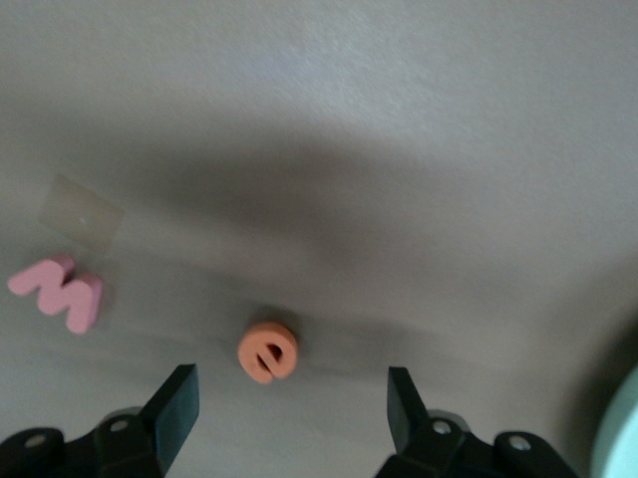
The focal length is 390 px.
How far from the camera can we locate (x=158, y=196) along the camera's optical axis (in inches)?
6.18

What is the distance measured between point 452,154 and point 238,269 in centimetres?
10.0

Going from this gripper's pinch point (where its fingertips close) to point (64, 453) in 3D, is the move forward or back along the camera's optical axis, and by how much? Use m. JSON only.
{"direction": "back", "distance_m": 0.060}

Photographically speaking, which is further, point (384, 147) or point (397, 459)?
point (384, 147)

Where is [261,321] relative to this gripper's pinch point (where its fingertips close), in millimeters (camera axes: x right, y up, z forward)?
(-16, 23, 10)

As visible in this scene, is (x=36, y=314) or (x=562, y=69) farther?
(x=36, y=314)

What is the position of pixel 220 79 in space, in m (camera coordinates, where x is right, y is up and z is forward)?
(-0.038, 0.061, 0.145)

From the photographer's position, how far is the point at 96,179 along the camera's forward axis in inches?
6.09

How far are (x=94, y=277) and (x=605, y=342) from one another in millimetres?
232

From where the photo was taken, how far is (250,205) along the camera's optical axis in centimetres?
15.8

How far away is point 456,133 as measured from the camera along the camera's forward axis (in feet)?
0.49

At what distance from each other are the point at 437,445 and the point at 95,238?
5.92 inches

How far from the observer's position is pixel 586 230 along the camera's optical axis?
0.532 ft

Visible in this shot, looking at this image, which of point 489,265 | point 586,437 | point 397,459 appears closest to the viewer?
point 397,459

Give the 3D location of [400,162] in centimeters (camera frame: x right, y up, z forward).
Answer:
(3.1, 3.1, 15.4)

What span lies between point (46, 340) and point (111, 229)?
2.56 inches

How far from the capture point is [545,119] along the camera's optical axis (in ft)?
0.49

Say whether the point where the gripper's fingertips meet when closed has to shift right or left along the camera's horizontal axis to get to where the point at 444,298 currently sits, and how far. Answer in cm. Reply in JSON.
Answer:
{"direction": "right", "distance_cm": 6.5}

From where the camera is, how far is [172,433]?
127 mm

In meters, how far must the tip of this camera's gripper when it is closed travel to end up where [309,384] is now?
0.02

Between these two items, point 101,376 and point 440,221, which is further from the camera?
point 101,376

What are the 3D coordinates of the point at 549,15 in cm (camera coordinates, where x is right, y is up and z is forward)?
(8.3, 8.2, 13.9)

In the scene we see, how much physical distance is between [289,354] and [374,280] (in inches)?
1.95

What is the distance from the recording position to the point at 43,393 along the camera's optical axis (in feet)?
0.60

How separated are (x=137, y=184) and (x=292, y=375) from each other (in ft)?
0.36

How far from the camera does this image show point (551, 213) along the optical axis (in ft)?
0.53

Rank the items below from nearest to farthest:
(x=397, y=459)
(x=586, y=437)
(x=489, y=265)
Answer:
1. (x=397, y=459)
2. (x=489, y=265)
3. (x=586, y=437)
